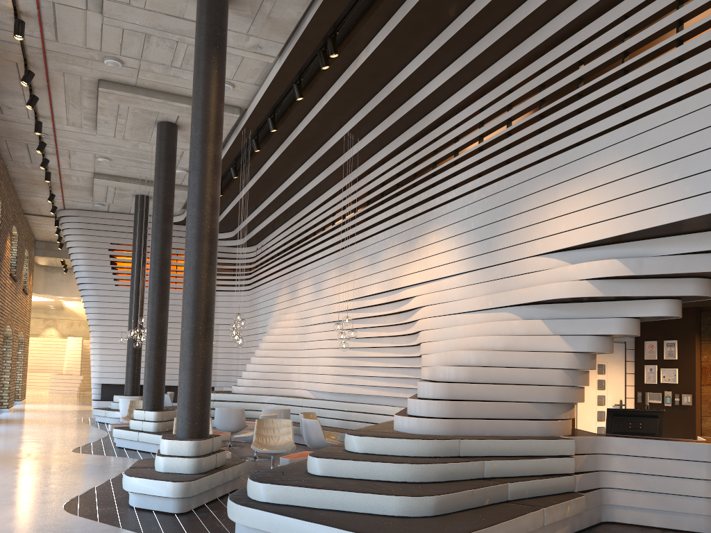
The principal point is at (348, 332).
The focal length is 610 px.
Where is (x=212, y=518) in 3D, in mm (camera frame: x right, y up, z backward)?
(-1382, -1881, -6209)

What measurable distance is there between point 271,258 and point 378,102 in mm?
8847

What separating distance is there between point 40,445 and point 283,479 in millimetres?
7660

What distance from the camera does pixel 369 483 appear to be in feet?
17.6

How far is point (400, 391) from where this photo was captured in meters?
11.0

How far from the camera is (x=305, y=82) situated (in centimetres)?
974

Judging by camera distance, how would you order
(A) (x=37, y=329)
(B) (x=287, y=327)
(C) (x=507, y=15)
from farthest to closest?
(A) (x=37, y=329), (B) (x=287, y=327), (C) (x=507, y=15)

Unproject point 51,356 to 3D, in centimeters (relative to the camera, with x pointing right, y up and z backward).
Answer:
(-1688, -134, -3475)

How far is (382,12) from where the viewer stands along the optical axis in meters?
7.53

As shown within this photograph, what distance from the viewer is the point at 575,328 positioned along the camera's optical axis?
6.48 meters

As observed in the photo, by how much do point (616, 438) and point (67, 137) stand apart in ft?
38.6

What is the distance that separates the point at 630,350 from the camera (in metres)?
9.02

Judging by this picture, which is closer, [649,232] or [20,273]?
[649,232]

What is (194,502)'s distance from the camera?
21.3 feet

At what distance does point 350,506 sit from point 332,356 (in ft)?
24.8

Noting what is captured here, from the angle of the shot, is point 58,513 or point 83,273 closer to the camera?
point 58,513

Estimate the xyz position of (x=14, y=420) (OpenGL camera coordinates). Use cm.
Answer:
(-855, -225, -1570)

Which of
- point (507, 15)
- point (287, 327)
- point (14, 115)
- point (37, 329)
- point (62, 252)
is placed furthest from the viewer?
point (37, 329)

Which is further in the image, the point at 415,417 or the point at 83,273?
the point at 83,273

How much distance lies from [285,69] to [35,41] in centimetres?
361

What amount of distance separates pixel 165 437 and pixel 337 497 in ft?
8.94

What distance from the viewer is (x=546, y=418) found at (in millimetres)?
6451

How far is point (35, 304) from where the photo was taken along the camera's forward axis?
113ft
